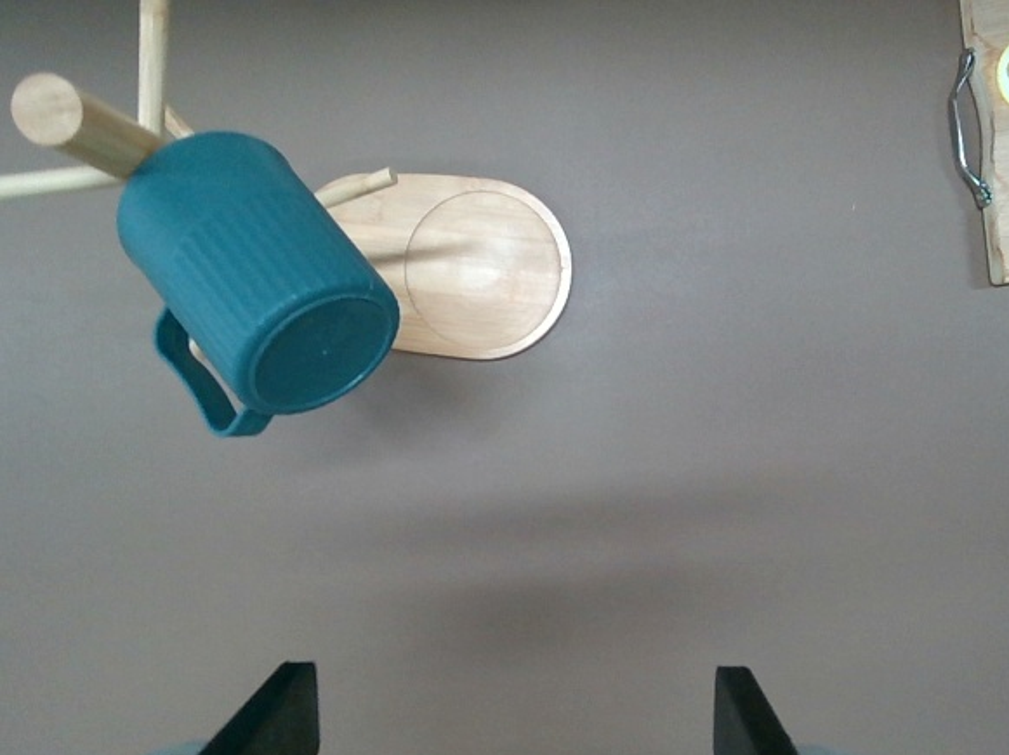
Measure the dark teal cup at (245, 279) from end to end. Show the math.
Actual size ≈ 12.1 cm
Endpoints: (159, 152), (329, 401)
Size in pixels = √((329 - 159)² + (401 - 152)²) = 301 px
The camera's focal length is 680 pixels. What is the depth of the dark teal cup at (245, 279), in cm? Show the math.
Depth = focal length · actual size / size in pixels = 680 · 12.1 / 301 = 27.3 cm
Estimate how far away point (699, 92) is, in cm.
50.9
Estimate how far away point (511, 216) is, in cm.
50.9
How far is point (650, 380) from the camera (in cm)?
52.6
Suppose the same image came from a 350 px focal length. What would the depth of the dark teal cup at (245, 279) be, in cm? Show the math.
Depth = focal length · actual size / size in pixels = 350 · 12.1 / 301 = 14.1 cm
